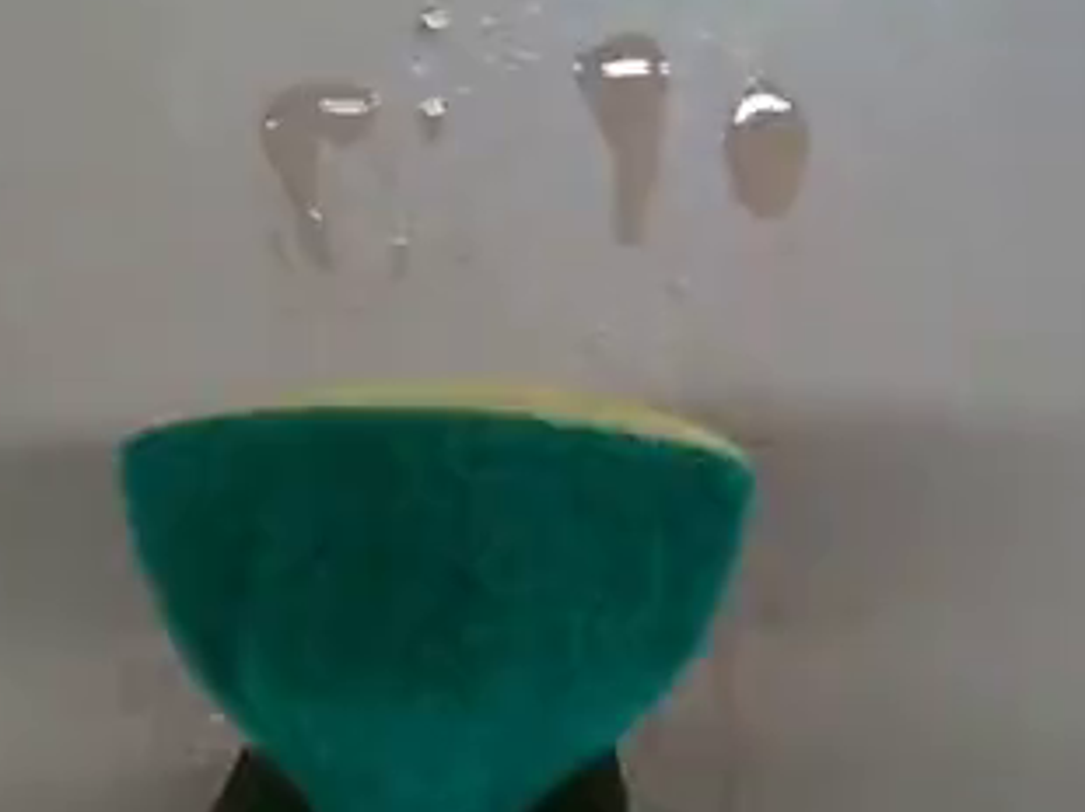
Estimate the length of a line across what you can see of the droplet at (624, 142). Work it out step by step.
Physical size ~ 2.9 cm
Edges: (624, 36), (624, 243)
Size in pixels = 243 - 36 = 207 px
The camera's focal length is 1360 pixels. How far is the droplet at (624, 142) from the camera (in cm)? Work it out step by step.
Depth = focal length * physical size / size in pixels = 1360 * 2.9 / 207 = 19.1 cm
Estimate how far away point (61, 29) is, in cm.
19.7
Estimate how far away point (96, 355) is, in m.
0.204
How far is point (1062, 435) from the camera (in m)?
0.196
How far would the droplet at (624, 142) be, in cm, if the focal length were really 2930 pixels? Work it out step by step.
Depth = focal length * physical size / size in pixels = 2930 * 2.9 / 207 = 41.0 cm
